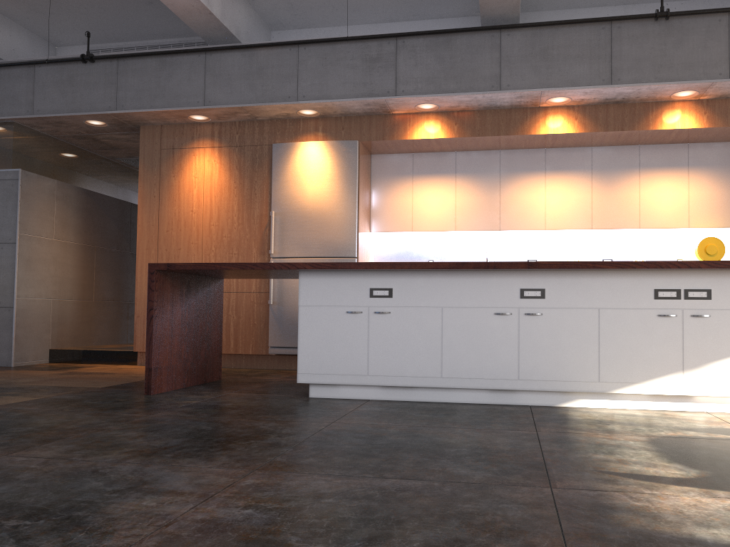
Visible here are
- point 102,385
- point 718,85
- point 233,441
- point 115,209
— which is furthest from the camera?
point 115,209

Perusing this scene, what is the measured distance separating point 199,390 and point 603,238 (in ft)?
14.9

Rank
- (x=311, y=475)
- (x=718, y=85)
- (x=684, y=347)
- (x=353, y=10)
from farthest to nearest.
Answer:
(x=353, y=10)
(x=718, y=85)
(x=684, y=347)
(x=311, y=475)

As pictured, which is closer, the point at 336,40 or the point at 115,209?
the point at 336,40

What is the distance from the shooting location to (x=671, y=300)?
408cm

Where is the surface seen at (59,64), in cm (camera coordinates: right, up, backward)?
(-360, 241, -683)

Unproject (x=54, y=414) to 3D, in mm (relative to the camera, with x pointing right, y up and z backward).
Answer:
(-1951, -739, -3653)

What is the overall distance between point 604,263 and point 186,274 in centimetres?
318

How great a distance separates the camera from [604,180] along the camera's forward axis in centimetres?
675

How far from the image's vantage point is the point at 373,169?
7216 millimetres

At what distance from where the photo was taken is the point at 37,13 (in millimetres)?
7140

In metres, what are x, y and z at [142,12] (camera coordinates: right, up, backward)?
(-2.80, 3.09, -7.09)

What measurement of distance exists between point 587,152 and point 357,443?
16.3 feet

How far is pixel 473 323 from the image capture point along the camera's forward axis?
430 cm

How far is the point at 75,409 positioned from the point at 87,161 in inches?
212

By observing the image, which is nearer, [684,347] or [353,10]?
[684,347]

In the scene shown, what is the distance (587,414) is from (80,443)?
282 centimetres

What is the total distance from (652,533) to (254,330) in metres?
5.51

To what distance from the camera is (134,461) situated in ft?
8.29

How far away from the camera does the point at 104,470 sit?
7.83 feet

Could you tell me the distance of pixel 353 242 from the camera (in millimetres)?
6612

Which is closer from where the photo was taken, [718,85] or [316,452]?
[316,452]

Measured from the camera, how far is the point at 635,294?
4.12 m
